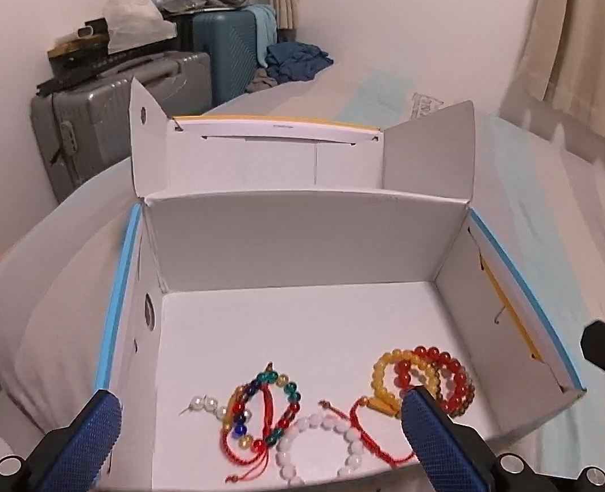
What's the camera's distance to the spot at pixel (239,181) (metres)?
Somewhere near 0.513 m.
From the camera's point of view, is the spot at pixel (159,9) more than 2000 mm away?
no
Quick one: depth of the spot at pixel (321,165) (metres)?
0.539 m.
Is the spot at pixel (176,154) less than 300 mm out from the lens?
no
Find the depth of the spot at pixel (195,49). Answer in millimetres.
About 873 mm.
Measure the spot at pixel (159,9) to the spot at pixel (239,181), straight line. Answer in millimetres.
Around 691 mm.
